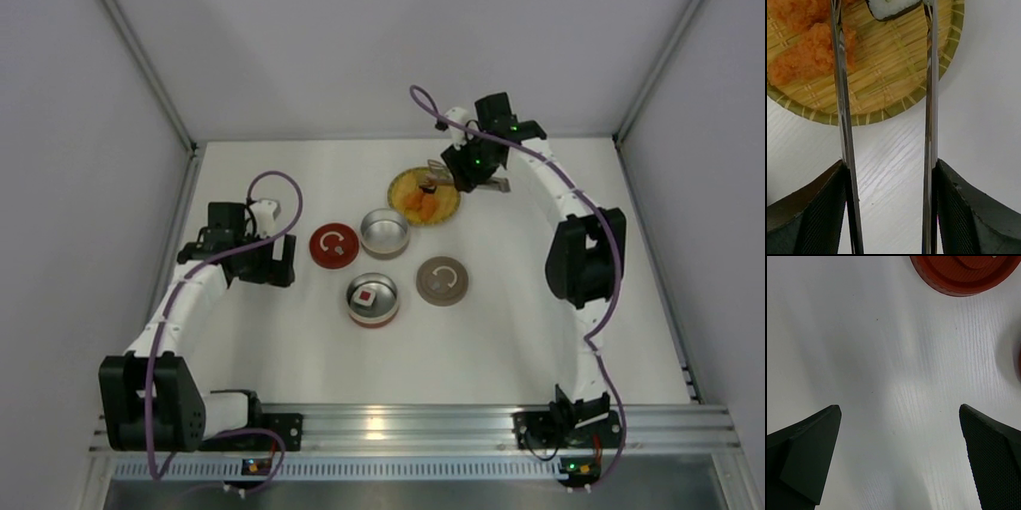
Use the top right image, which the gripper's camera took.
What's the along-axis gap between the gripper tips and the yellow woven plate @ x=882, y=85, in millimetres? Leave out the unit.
99
